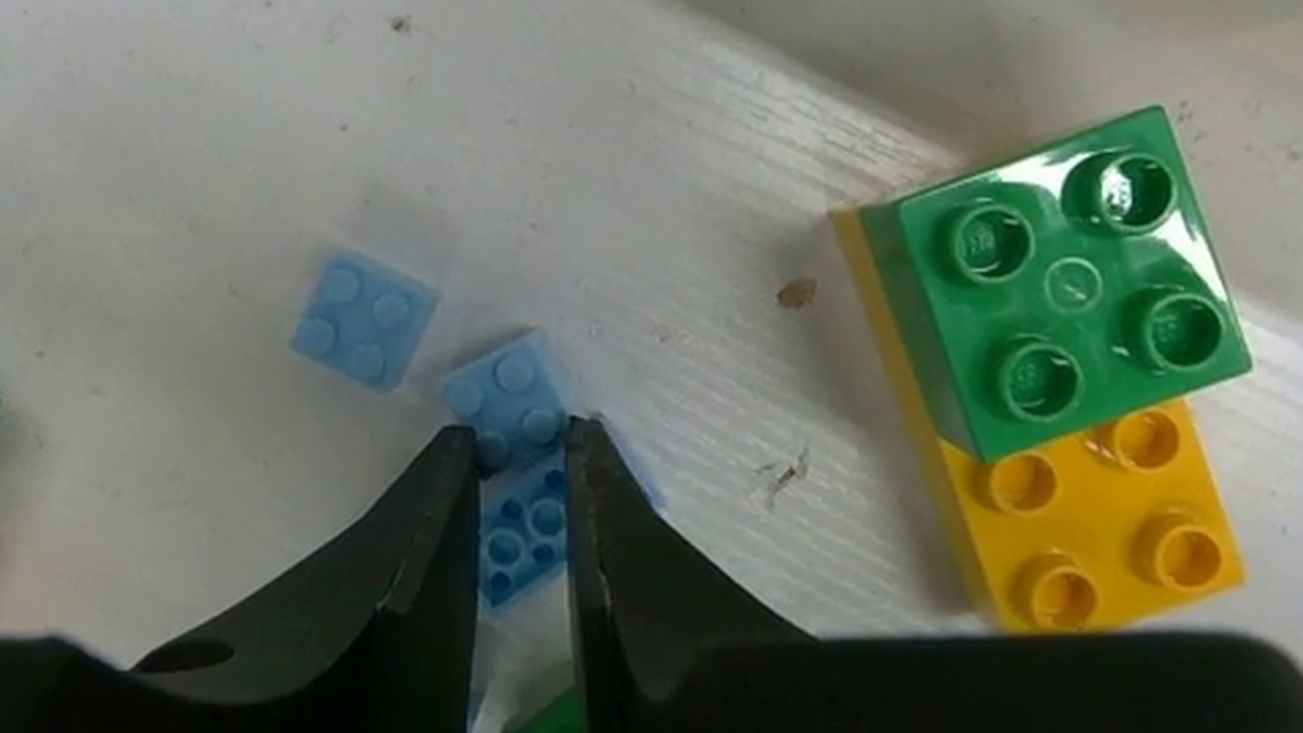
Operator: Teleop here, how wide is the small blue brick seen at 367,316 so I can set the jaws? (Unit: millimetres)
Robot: 17 millimetres
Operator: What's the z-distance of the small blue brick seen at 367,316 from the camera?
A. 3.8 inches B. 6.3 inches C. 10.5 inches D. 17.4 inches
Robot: B
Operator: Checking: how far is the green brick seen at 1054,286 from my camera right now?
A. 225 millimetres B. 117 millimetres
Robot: B
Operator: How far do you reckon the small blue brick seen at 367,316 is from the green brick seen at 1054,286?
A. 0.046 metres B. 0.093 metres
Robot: B
